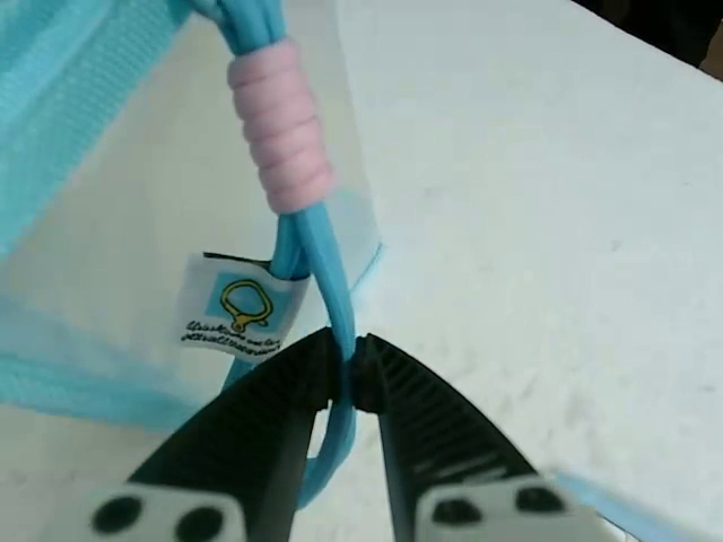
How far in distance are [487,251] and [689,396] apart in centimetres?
13.2

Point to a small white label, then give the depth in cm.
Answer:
[240,308], 14.4 cm

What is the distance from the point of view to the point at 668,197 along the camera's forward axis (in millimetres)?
307

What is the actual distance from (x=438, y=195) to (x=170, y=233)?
6.29 inches

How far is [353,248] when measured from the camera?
28.9 centimetres

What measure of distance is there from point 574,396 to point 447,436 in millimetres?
201

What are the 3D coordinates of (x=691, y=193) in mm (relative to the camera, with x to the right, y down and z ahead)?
(192, -47, 308)

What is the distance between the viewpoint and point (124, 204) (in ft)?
0.97

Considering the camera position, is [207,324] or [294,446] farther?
[207,324]

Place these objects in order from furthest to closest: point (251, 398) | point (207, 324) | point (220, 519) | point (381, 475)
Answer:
point (381, 475), point (207, 324), point (251, 398), point (220, 519)

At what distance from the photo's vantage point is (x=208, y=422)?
98mm

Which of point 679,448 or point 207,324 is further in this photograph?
point 679,448

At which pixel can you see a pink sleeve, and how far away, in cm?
(282, 125), 10.3 cm

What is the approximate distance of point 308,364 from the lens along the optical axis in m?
0.12

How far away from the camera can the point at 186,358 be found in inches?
10.50

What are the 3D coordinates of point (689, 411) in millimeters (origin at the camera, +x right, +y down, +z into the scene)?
(168, 74, 271)

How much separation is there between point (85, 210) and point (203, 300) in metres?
0.19

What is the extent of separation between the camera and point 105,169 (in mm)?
296

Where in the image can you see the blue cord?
(327, 271)

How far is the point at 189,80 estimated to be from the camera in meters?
0.32
